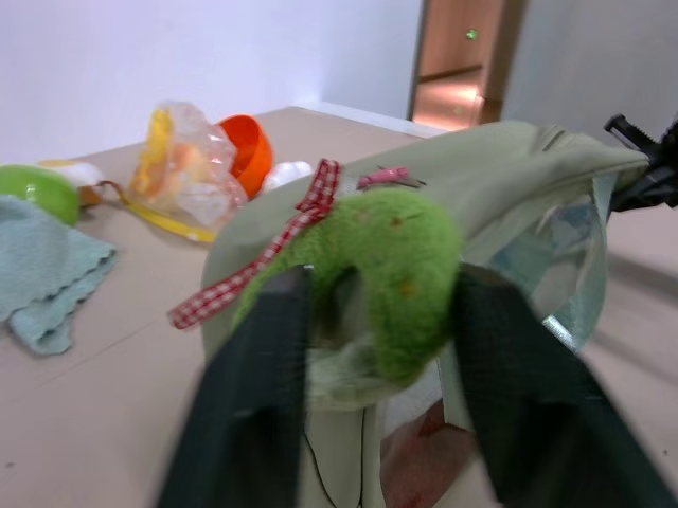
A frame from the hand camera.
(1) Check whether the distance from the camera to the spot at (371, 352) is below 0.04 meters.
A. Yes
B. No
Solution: B
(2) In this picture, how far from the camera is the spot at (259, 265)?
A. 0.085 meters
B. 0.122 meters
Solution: B
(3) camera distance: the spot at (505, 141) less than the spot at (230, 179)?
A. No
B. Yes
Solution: B
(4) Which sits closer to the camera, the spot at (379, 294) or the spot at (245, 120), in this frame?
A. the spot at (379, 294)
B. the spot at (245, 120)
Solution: A
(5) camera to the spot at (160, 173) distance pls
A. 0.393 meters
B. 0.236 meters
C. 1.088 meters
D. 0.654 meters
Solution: A
